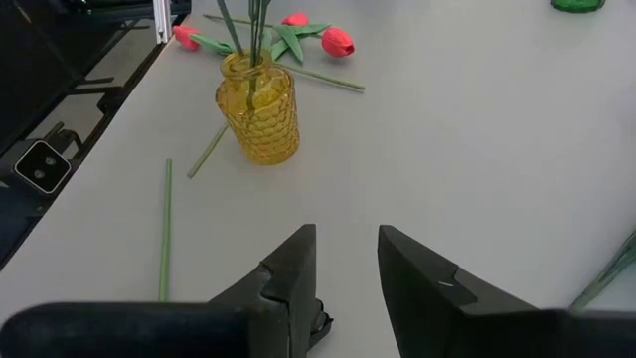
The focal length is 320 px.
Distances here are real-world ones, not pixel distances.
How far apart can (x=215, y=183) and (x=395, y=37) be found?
0.32 m

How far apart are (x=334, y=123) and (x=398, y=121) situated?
70 mm

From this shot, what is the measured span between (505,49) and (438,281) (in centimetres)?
44.1

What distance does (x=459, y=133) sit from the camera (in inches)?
12.70

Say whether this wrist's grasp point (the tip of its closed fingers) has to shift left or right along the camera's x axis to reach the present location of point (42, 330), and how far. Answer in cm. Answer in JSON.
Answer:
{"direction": "left", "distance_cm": 4.2}

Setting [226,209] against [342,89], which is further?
[342,89]

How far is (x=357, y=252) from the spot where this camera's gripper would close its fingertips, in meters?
0.15

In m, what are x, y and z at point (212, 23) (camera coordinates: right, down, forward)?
(-0.185, -0.271, 0.549)

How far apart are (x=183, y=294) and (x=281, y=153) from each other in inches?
5.93

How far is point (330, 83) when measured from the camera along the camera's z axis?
1.322 ft

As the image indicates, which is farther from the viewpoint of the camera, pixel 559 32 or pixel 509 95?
pixel 559 32

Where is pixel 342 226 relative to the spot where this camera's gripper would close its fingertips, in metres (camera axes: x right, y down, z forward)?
(0.009, 0.020, 0.161)

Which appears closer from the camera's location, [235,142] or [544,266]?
[544,266]

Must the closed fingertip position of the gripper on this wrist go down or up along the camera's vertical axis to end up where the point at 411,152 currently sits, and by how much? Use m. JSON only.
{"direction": "up", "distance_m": 0.046}

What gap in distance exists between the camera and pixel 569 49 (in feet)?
1.28

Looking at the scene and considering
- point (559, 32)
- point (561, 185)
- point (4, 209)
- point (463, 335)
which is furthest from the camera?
point (559, 32)

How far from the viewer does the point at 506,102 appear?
0.34 metres

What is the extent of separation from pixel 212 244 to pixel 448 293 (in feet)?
0.80

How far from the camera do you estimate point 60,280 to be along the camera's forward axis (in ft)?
0.87

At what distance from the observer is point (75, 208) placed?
1.043ft

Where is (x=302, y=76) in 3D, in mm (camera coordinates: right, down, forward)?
(-22, -137, 419)

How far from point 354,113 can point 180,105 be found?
22.5 centimetres

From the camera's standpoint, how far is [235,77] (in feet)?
0.87

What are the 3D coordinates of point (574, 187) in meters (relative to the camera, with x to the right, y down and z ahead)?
(0.214, 0.006, 0.267)

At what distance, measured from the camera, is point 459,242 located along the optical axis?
0.810 ft

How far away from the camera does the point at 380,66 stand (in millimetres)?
411

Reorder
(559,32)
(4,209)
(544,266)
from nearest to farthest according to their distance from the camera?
(544,266) < (4,209) < (559,32)
